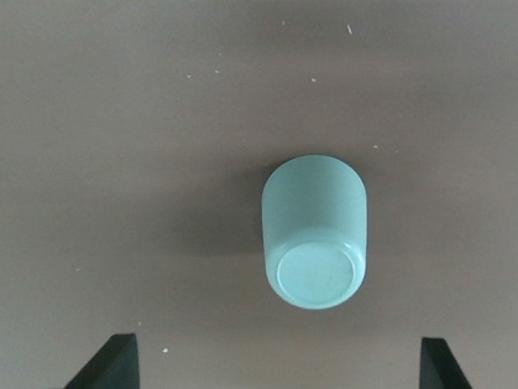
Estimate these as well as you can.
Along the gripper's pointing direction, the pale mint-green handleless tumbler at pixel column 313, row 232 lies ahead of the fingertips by 4 inches.
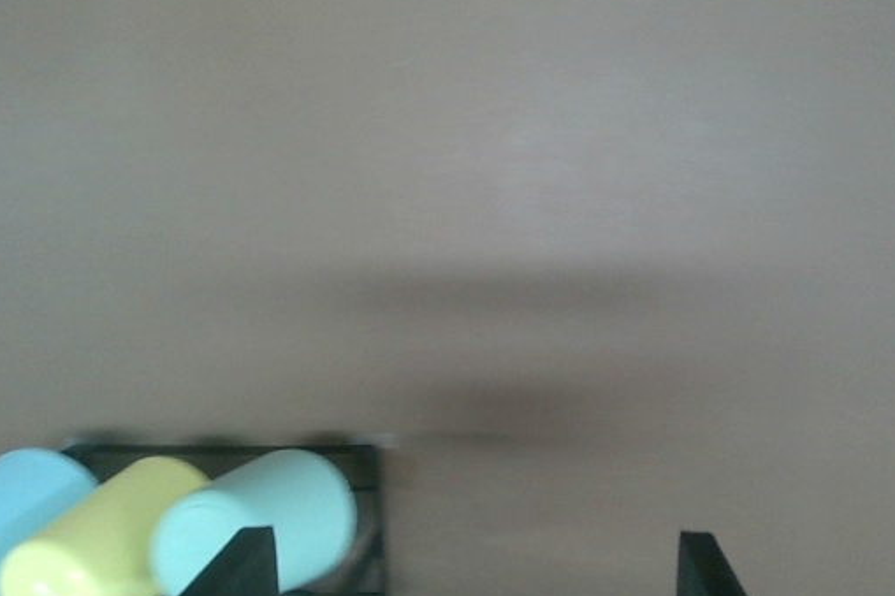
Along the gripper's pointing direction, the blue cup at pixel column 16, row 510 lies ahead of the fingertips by 7 inches.
